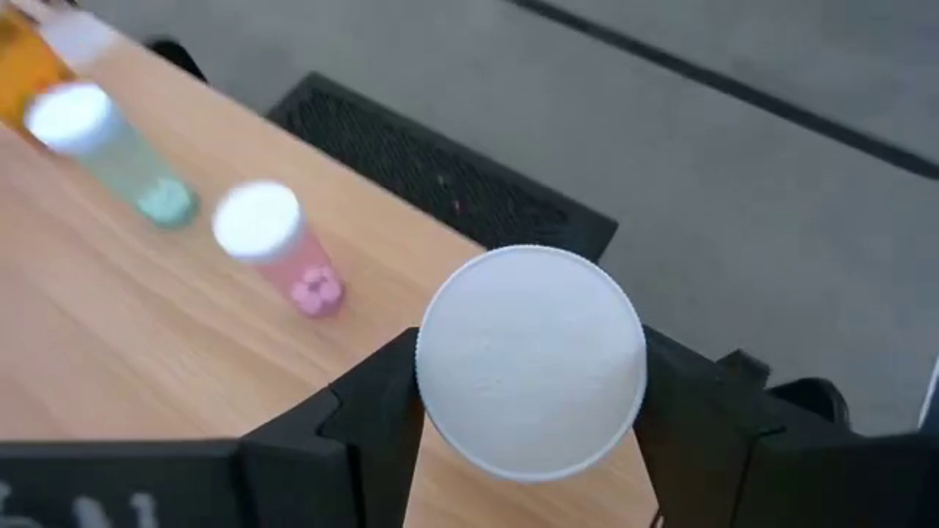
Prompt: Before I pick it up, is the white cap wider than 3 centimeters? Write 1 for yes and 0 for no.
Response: 1

